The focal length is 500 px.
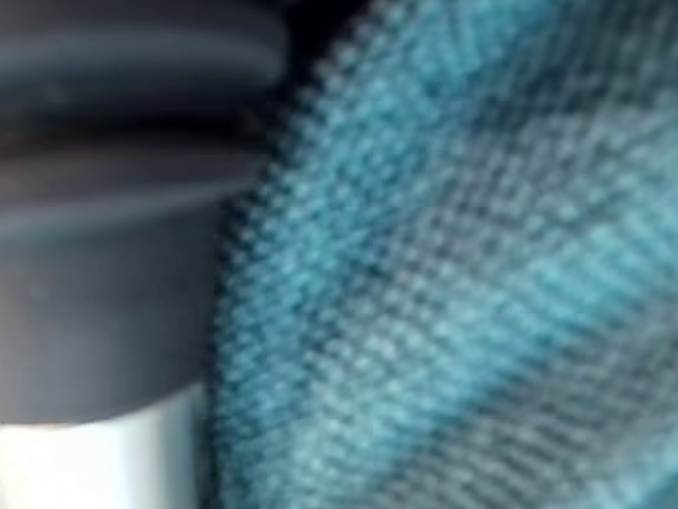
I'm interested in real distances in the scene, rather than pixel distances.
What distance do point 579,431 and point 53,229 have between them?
85mm

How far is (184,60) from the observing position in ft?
0.20

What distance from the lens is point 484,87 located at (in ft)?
0.28

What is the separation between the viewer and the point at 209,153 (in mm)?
67

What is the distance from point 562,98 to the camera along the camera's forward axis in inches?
3.25

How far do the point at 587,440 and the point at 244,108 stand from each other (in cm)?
7.5

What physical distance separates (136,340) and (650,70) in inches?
3.29

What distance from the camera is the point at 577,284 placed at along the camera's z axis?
89 millimetres

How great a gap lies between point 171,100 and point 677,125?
71mm

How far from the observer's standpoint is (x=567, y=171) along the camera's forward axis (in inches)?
3.24

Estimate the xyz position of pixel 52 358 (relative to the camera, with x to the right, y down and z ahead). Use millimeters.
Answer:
(-41, 15, 64)

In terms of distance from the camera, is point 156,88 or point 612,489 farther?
point 612,489

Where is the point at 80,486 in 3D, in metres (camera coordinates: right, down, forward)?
(-0.039, 0.036, 0.068)

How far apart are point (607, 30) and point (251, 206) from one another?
2.26 inches

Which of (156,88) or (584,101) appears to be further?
(584,101)

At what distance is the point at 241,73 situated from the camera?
0.229 feet

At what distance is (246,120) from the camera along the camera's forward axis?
2.95 inches

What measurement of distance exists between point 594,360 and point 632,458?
16 millimetres

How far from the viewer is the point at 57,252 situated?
0.196ft

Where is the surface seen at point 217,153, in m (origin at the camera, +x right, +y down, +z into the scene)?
(-0.016, -0.014, 0.068)
